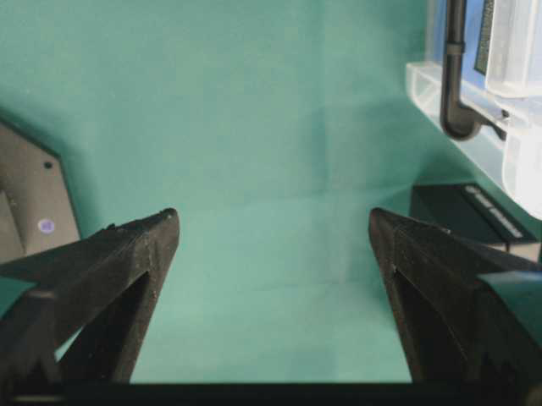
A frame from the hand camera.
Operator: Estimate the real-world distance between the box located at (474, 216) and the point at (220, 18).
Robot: 21.5 cm
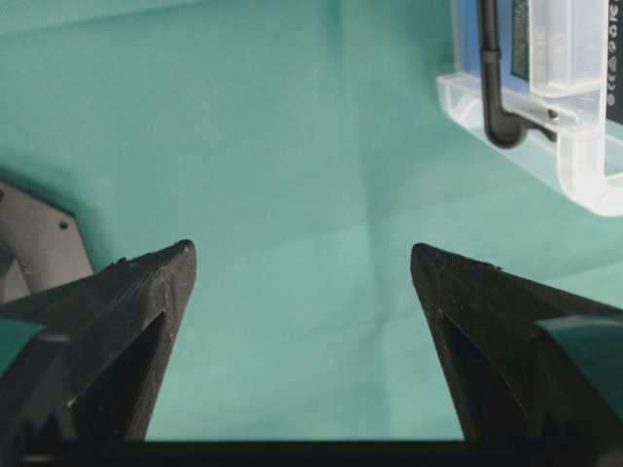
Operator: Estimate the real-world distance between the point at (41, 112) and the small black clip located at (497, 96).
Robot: 26.2 cm
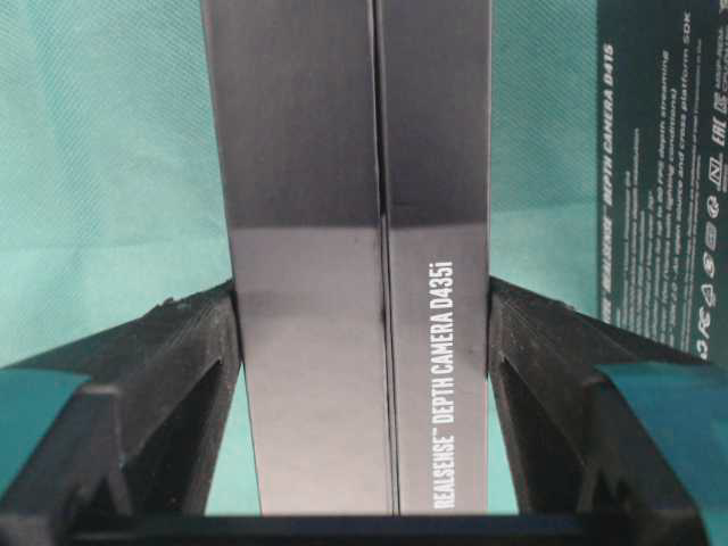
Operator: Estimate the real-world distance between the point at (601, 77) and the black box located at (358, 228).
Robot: 13.0 cm
